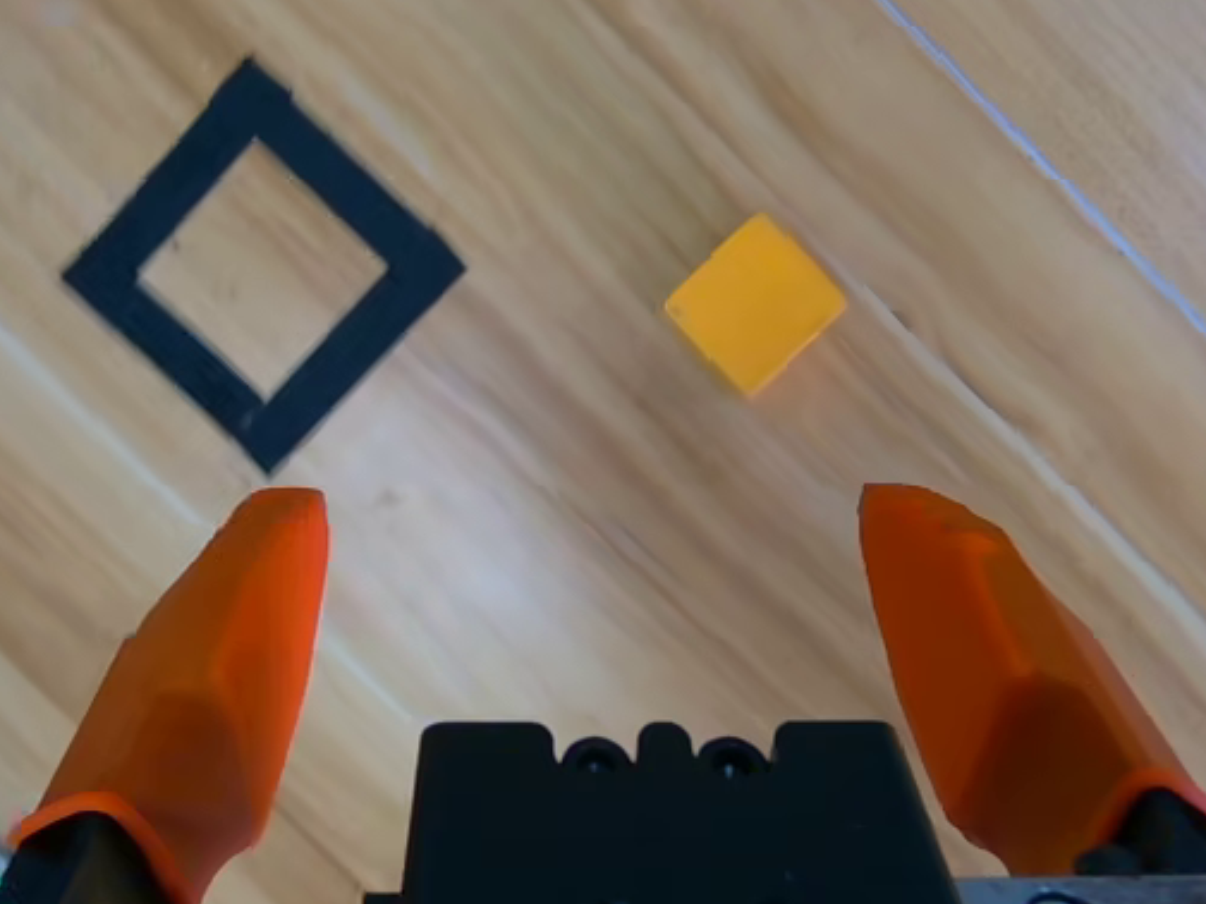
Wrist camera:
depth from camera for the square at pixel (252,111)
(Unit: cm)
31.5cm
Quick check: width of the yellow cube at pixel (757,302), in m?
0.041m
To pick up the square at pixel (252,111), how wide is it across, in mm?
100mm
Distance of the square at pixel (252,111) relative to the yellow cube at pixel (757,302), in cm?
18.1cm
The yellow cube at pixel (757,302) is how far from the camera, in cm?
27.4cm
